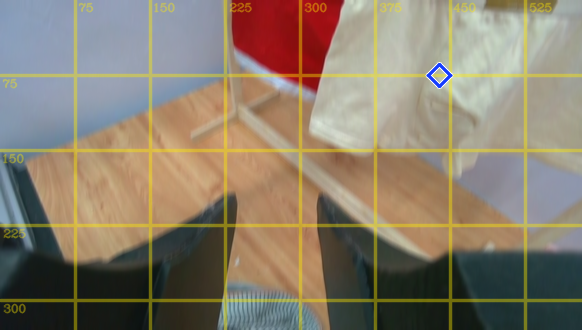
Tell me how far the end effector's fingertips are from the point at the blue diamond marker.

approximately 9.2 inches

